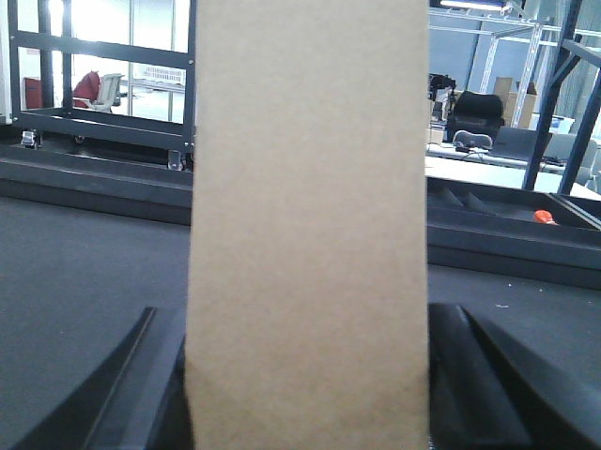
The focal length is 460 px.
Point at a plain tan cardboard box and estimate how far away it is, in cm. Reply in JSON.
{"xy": [308, 216], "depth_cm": 9.7}
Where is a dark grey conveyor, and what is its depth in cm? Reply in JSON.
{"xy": [84, 271], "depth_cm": 71.7}
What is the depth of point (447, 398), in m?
0.08
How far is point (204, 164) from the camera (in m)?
0.10
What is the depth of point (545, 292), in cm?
89.2
